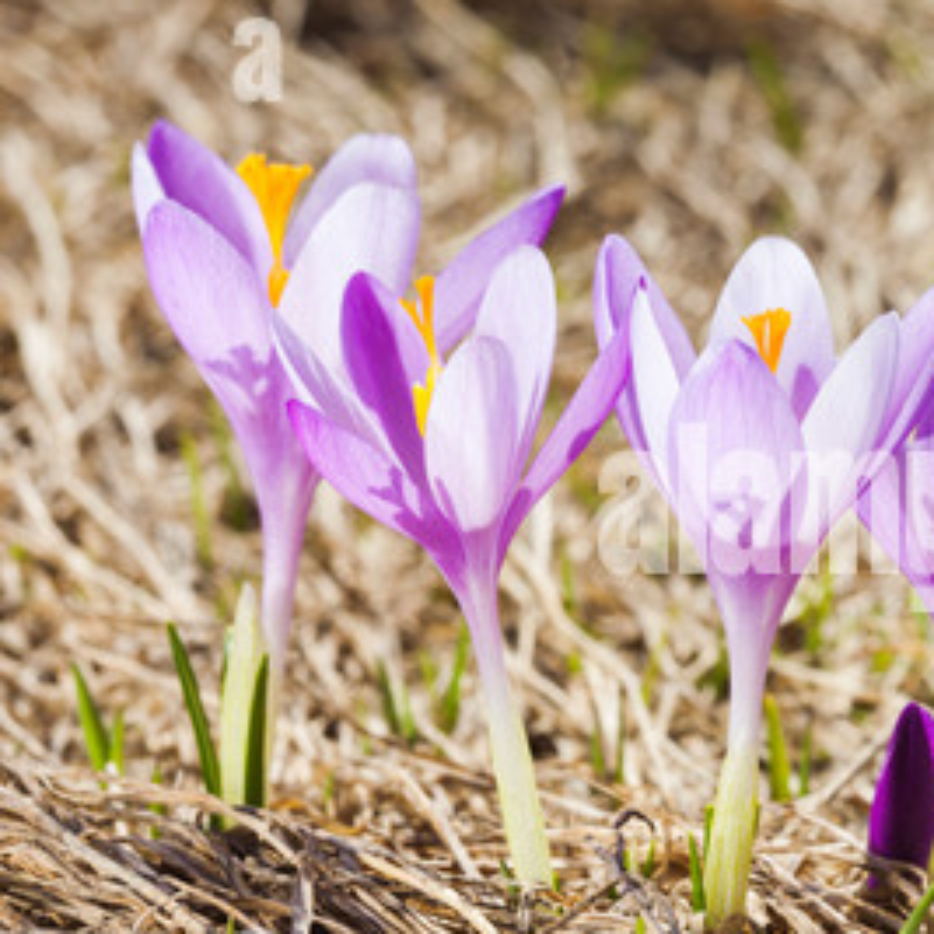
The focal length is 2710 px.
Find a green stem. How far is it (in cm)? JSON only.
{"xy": [508, 746], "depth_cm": 32.3}
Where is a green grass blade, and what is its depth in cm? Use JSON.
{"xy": [197, 715], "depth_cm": 34.8}
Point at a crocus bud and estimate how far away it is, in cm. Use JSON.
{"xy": [907, 795], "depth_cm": 32.8}
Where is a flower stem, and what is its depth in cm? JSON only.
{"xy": [739, 771], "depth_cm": 31.7}
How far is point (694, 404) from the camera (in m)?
0.296
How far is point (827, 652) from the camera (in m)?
0.457
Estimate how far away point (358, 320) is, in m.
0.304
